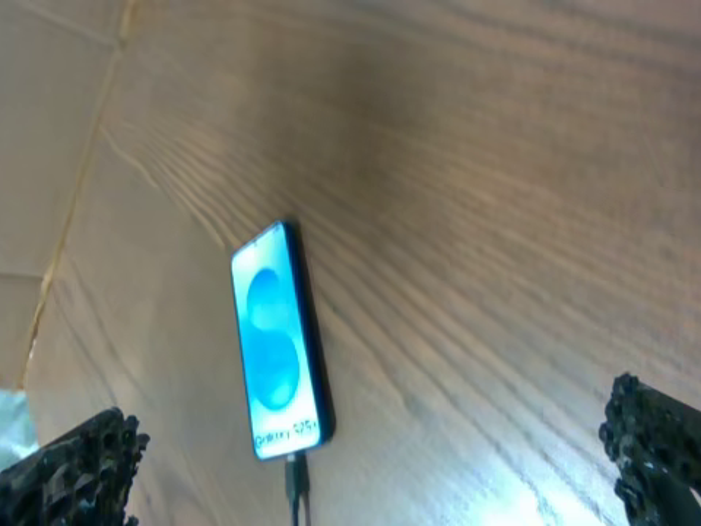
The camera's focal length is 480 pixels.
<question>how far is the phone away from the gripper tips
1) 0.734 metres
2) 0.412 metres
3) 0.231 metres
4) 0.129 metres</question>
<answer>3) 0.231 metres</answer>
